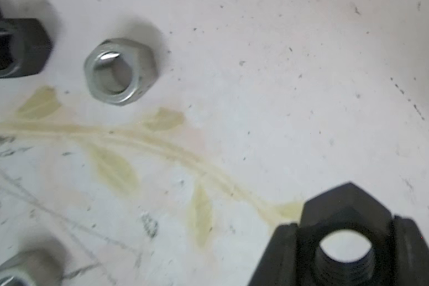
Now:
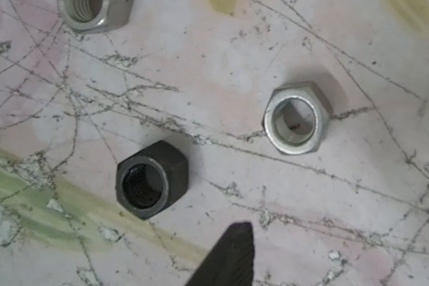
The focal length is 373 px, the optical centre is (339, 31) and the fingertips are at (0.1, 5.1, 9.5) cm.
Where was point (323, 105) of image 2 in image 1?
[52, 269]
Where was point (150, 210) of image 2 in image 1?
out of view
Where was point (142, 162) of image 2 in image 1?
out of view
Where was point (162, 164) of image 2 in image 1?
out of view
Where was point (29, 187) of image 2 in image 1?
out of view
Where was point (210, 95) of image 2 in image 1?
out of view
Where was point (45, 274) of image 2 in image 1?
out of view
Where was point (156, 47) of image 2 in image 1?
out of view
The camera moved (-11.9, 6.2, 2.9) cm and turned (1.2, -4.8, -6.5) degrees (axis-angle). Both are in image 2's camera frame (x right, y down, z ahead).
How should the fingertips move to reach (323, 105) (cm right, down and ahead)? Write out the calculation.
Match in image 1: (52, 269)
Lens distortion: small
Without the rotation = (52, 269) rotated by (-1.2, 4.8, 6.5) degrees = (72, 234)
Parallax in x = 72 - 323 = -251 px
Pixels from centre = 72 - 339 = -267 px
Depth = (focal length · move right - pixels from centre · move ahead) / parallax = (373 · (-11.9) - (-267) · 2.9) / (-251) = (-4438.7 - (-774.3)) / (-251) = -3664.4 / (-251) = 14.6 cm
Right of the camera ≈ -0.6 cm
Down from the camera ≈ 2.7 cm
From the fingertips = (right, down, depth) - fingertips = (-0.6, 2.7, 14.6) - (0.1, 5.1, 9.5) = (-0.7, -2.4, 5.1) cm
Between the fingers? no
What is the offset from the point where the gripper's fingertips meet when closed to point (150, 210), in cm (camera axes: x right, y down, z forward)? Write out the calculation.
Match in image 1: out of view, so can't triangulate
Depth ≈ 14.1 cm
Right of the camera ≈ -7.2 cm
Down from the camera ≈ 6.3 cm
From the fingertips = (right, down, depth) - fingertips = (-7.2, 6.3, 14.1) - (0.1, 5.1, 9.5) = (-7.3, 1.2, 4.6) cm
Between the fingers? no
